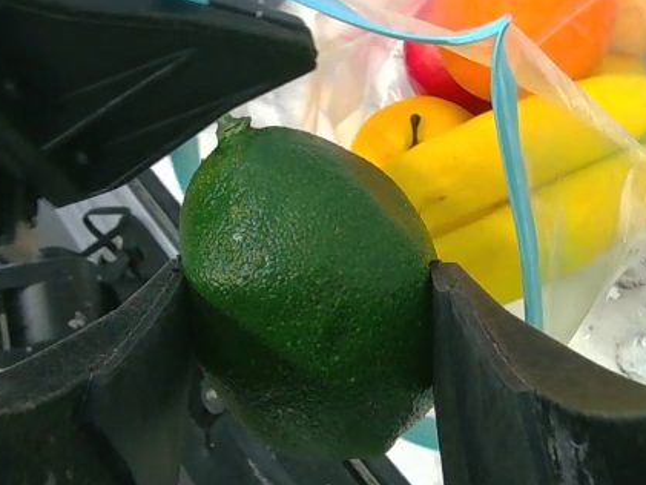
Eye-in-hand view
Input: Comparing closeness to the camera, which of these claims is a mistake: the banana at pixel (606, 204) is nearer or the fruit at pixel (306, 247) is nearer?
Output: the banana is nearer
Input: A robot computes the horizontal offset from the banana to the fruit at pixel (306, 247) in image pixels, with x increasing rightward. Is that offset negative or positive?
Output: negative
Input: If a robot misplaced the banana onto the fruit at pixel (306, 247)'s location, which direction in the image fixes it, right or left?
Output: right
